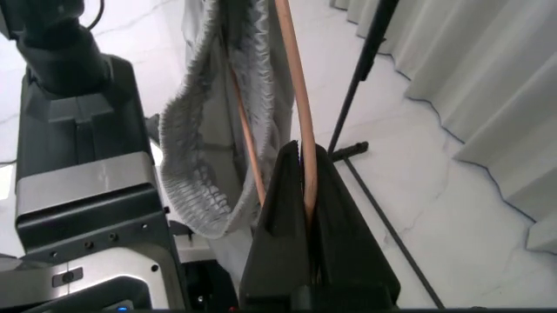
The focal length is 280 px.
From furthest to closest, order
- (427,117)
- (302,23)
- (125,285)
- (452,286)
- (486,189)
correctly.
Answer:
(302,23) → (427,117) → (486,189) → (452,286) → (125,285)

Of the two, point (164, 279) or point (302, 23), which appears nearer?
point (164, 279)

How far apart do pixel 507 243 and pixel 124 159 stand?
132.2 cm

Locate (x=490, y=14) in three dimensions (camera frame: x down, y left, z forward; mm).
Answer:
(-535, -811, 1046)

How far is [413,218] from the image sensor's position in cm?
109.3

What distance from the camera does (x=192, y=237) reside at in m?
0.775

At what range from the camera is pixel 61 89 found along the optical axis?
38.1cm

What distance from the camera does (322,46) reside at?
5.464 ft

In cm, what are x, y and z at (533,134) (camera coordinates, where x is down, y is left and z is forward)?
(-7.8, -94.3, 100.9)

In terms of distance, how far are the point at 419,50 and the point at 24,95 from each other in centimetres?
152.4

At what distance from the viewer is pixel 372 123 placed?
4.442 feet

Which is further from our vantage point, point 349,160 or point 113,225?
point 349,160

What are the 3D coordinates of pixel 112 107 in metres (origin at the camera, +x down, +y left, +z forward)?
(-0.070, 0.237, 0.405)

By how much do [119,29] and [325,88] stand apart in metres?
1.205

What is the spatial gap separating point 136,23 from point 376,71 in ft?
4.618

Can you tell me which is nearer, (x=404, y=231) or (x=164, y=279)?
(x=164, y=279)

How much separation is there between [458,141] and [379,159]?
0.416 metres

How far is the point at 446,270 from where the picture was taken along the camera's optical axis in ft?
3.242

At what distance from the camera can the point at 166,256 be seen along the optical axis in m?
0.325

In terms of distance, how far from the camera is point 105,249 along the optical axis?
1.025 ft

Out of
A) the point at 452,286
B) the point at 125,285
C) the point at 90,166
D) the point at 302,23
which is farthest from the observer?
the point at 302,23

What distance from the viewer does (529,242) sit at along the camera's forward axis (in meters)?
1.036

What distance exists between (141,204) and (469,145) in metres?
1.294
